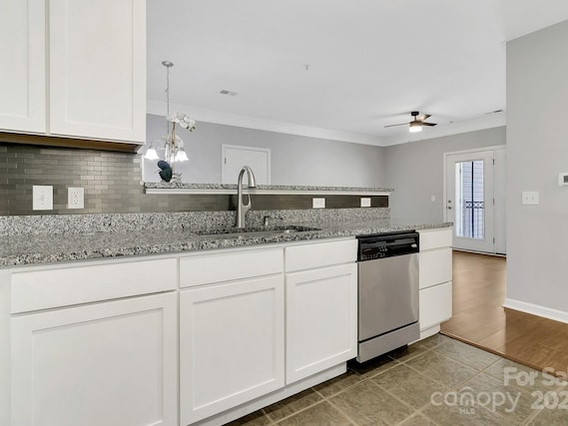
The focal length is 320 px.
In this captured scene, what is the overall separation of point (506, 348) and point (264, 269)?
1.91 m

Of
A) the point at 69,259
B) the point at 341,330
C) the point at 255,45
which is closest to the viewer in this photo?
the point at 69,259

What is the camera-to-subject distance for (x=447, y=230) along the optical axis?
2363 millimetres

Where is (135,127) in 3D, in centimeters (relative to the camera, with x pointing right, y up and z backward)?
(-69, 40, -148)

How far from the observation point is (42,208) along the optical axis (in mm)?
1499

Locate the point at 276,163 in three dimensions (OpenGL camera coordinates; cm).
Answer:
(-15, 99, -628)

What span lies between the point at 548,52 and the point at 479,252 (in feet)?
13.7

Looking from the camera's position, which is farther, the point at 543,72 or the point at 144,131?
the point at 543,72

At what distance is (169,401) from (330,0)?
285 centimetres

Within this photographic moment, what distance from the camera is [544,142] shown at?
2790mm

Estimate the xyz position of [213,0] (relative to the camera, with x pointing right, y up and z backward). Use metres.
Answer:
(-0.56, 1.67, -2.51)

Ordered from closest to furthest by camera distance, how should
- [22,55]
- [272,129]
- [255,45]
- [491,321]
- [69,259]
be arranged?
1. [69,259]
2. [22,55]
3. [491,321]
4. [255,45]
5. [272,129]

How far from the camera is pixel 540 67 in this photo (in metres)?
2.81

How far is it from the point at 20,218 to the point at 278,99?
13.1 ft

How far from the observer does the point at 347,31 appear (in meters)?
2.97

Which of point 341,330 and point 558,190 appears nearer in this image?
point 341,330

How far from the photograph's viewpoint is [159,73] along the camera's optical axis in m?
3.87

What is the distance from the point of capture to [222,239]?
1.38 metres

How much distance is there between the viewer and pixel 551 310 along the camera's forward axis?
2.76 meters

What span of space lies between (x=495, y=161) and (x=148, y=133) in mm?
6070

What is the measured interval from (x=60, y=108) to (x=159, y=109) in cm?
396

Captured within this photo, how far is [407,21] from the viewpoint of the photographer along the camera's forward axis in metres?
2.80
